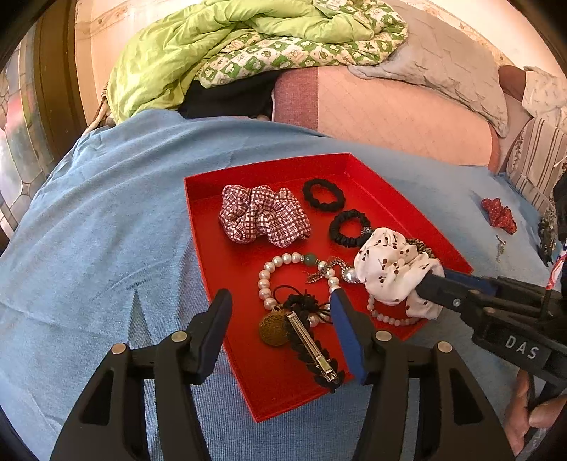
The estimated depth of point (248,333) from the camera is 0.148 m.
The range from the camera to point (172,111) is 0.402 m.
From the camera's viewpoint, the closer of point (281,165) and point (166,65) is point (281,165).
Seen from the camera, point (234,292) lies at a depth of 0.171 m.
The depth of point (411,146) is 0.467 m.
Along the camera's viewing axis, point (382,346) is 0.067 m out.
